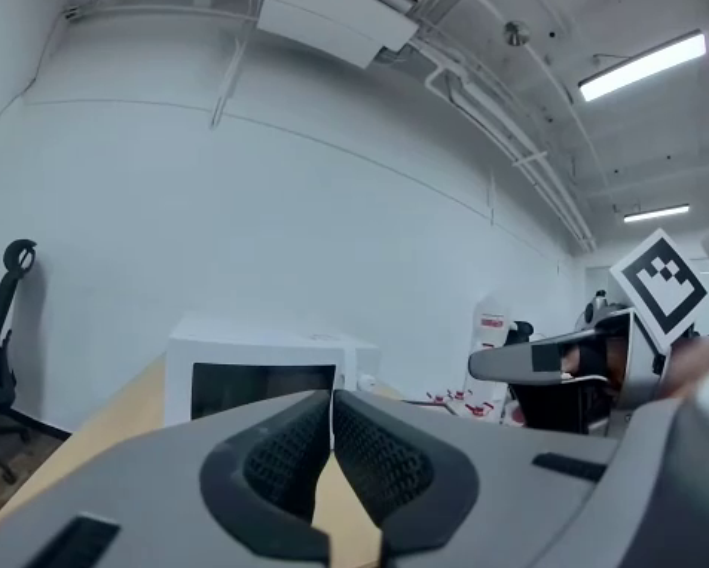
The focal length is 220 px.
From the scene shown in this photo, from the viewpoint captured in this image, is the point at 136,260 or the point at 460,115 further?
the point at 460,115

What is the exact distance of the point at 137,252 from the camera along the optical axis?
2.953ft

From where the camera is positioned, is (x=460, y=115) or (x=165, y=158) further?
(x=460, y=115)

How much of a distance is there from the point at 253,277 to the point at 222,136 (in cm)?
94.5

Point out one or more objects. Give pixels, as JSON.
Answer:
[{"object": "oven", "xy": [256, 372]}]

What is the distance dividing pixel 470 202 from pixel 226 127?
2.375m

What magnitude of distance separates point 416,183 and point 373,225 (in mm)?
663

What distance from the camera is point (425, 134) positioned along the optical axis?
6.586 feet

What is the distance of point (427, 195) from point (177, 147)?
6.440ft

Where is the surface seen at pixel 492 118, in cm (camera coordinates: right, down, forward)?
(141.3, -162.6, 177.8)

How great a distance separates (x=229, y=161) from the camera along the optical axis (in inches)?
45.39

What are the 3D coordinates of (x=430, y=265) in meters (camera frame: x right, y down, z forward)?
(0.654, -0.159, 1.906)

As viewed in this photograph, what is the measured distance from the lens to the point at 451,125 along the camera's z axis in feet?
7.386

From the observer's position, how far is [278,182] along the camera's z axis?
51.38 inches

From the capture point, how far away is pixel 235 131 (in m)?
1.166

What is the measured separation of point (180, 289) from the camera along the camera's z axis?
1.019 metres

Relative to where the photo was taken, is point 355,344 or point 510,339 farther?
point 510,339

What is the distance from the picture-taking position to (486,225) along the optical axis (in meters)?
2.410
